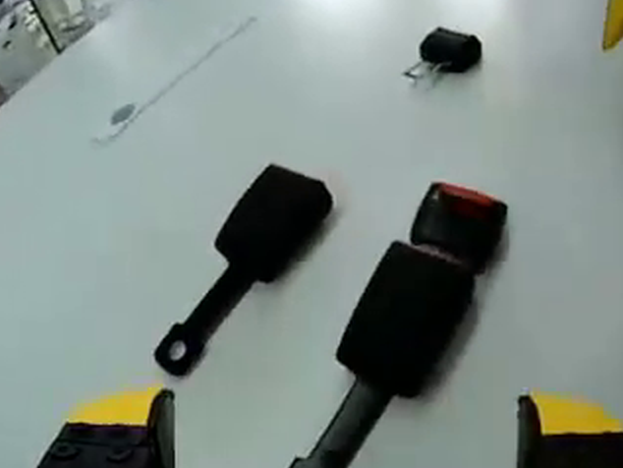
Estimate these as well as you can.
I need to know which is nearer the camera, the spot at x=28, y=429 or the spot at x=618, y=6.
Answer: the spot at x=618, y=6
In this picture, how far from the camera is the spot at x=504, y=69?
Answer: approx. 340 mm
I want the one farther from the camera, the spot at x=439, y=368 or the spot at x=197, y=252.
Answer: the spot at x=197, y=252
So how far away from us is the spot at x=205, y=406 in this picture?
Answer: approx. 227 mm
Can you tell how far the spot at x=130, y=10 is from the camera?
Answer: approx. 786 mm
